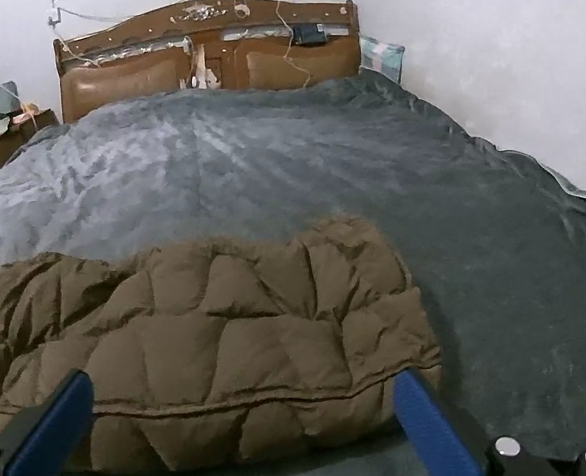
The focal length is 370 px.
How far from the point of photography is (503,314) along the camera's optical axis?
1.545 ft

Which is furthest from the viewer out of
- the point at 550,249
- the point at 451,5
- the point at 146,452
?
the point at 451,5

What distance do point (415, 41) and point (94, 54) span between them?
1.767m

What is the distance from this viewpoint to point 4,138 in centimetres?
155.3

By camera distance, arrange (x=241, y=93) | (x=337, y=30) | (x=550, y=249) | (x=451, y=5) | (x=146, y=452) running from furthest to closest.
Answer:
(x=337, y=30) → (x=241, y=93) → (x=451, y=5) → (x=550, y=249) → (x=146, y=452)

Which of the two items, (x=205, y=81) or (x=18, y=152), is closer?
(x=18, y=152)

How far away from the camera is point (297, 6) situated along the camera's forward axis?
193.8 cm

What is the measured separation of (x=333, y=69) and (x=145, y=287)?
1975mm

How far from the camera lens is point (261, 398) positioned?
263mm

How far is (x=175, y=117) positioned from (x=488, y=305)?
56.58 inches

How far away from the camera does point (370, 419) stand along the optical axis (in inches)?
11.09

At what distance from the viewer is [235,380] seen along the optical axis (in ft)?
0.887

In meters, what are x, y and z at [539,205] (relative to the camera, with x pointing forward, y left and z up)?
(0.765, -0.615, 0.091)

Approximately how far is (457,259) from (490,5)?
1.047 m

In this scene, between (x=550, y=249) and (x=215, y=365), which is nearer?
(x=215, y=365)

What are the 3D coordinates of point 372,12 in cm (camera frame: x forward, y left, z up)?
(183.2, -50.3, 131.5)

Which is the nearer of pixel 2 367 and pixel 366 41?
pixel 2 367

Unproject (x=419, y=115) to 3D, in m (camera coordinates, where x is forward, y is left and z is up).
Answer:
(1.432, -0.542, 0.515)

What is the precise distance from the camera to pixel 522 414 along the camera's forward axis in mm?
328

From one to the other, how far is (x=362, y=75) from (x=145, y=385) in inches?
77.54

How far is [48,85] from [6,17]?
0.605 m

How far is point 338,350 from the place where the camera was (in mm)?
318

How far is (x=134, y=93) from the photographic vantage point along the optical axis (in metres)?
1.833
